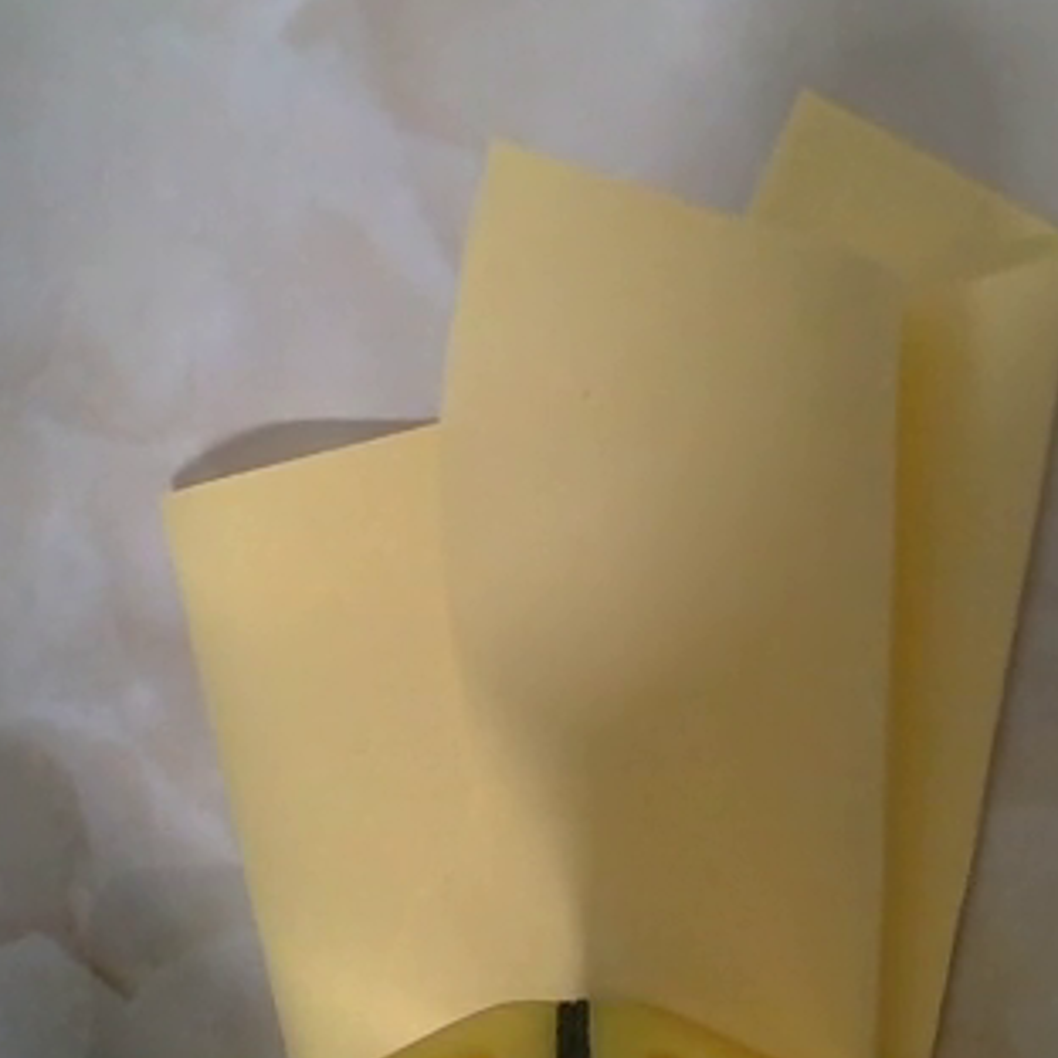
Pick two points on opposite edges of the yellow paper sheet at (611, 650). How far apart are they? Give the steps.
Actual span ≈ 5.2 cm
Edges: (598, 993), (629, 186)
Span in pixels = √((629 − 598)² + (993 − 186)²) = 808 px
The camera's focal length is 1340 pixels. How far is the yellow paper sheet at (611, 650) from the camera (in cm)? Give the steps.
Distance = focal length × actual span ÷ span in pixels = 1340 × 5.2 ÷ 808 = 8.6 cm
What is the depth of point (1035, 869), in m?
0.072
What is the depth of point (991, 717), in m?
0.071
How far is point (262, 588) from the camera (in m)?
0.107
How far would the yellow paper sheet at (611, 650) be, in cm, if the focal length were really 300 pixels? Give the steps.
Distance = focal length × actual span ÷ span in pixels = 300 × 5.2 ÷ 808 = 1.9 cm
